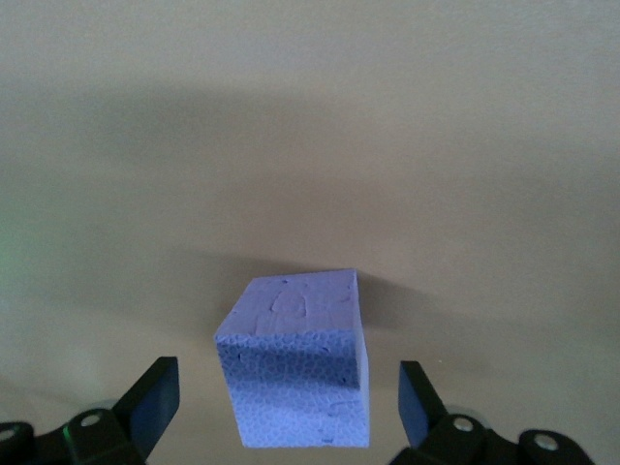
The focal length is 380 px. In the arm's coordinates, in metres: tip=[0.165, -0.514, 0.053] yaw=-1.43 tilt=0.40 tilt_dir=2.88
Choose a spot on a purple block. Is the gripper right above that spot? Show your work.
Purple block: pixel (295, 372)
Where the gripper would land: (289, 378)
Offset right in the picture ~ 0.005 m
Offset up in the picture ~ 0.013 m
Picture right, in the arm's axes = (cos(yaw), sin(yaw)) = (cos(-1.43), sin(-1.43)) = (0.140, -0.990)
Picture up, in the arm's axes = (-sin(yaw), cos(yaw)) = (0.990, 0.140)
Move = offset right * picture right + offset up * picture up = 0.005 * (0.140, -0.990) + 0.013 * (0.990, 0.140) = (0.014, -0.003) m
Goal = tip + move = (0.165, -0.514) + (0.014, -0.003) = (0.179, -0.517) m
Distance to move = sqrt(0.014**2 + (-0.003)**2) = 0.014 m
Lined up (within 0.02 m)? 0.014 < 0.02, so yes
